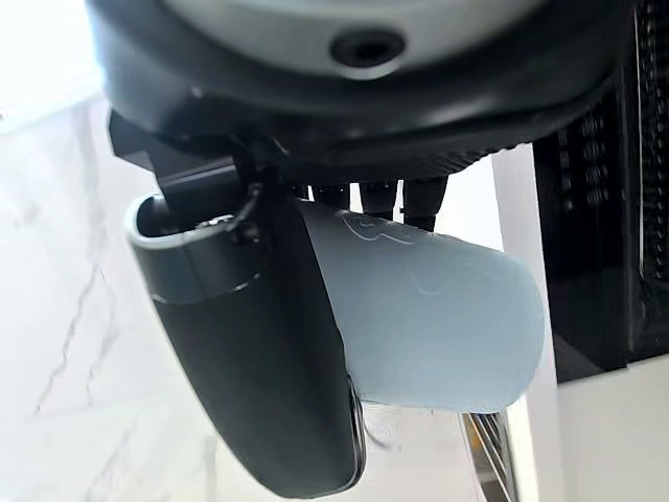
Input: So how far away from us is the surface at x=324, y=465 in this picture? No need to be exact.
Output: ~8 centimeters
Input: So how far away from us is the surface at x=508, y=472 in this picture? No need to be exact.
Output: ~49 centimeters
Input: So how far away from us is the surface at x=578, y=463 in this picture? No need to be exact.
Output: ~42 centimeters
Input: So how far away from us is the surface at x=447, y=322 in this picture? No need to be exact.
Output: ~10 centimeters
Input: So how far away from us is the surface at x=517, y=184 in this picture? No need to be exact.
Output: ~27 centimeters
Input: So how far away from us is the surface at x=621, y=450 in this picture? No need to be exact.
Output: ~42 centimeters
